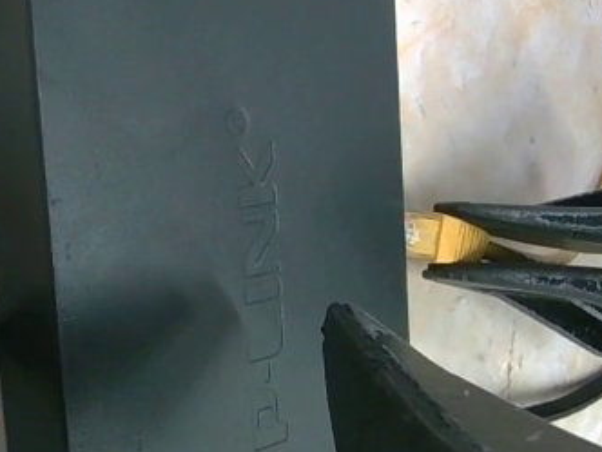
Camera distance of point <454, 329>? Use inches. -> about 10.4 in
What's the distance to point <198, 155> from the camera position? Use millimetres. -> about 150 mm
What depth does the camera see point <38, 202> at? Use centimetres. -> about 12.9 cm
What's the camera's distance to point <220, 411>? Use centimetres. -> about 15.7 cm
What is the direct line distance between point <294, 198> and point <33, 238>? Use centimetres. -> about 6.0 cm
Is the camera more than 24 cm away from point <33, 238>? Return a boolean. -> false
